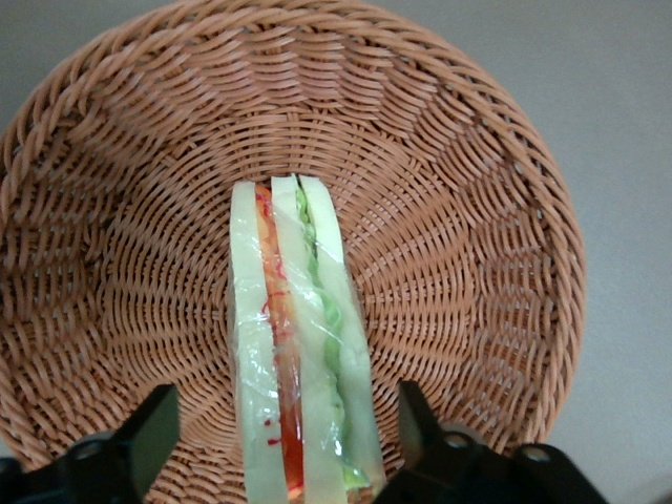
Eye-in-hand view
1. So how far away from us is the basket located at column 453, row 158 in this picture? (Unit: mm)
Roughly 207 millimeters.
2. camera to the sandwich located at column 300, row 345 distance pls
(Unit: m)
Roughly 0.15 meters.
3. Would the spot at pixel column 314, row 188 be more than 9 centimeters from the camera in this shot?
Yes.
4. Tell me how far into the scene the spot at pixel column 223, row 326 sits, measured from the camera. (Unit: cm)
Roughly 23 centimeters.
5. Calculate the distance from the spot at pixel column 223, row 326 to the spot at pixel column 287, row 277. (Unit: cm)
Roughly 9 centimeters.
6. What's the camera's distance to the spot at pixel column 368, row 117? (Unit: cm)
Roughly 21 centimeters.
